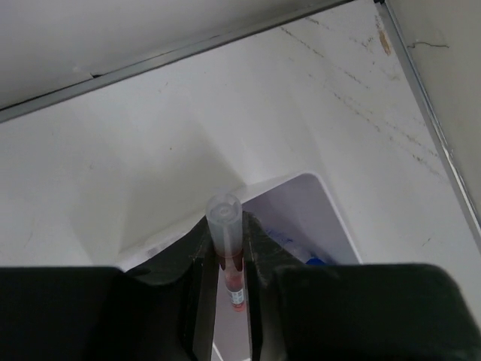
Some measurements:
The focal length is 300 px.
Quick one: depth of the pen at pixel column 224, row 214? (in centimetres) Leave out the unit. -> 10.4
